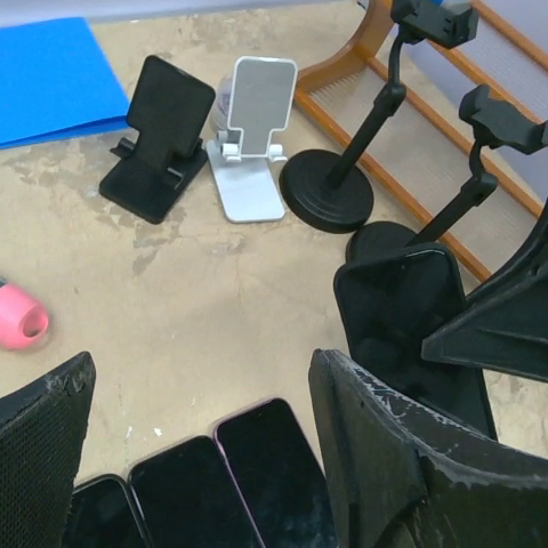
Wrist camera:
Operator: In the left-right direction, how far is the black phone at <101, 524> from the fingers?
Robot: Roughly 8 cm to the left.
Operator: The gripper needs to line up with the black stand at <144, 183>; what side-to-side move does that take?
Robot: 8 cm to the left, approximately.
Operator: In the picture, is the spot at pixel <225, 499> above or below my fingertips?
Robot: The spot at pixel <225, 499> appears below the fingertips in the picture.
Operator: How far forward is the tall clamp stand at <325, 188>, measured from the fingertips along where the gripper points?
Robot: 36 cm along the approach axis.
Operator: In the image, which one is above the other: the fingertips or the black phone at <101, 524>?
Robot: In the image, the fingertips are above the black phone at <101, 524>.
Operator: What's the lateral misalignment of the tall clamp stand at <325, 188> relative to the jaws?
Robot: 11 cm to the right, roughly.
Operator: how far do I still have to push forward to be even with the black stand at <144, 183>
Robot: Approx. 31 cm.
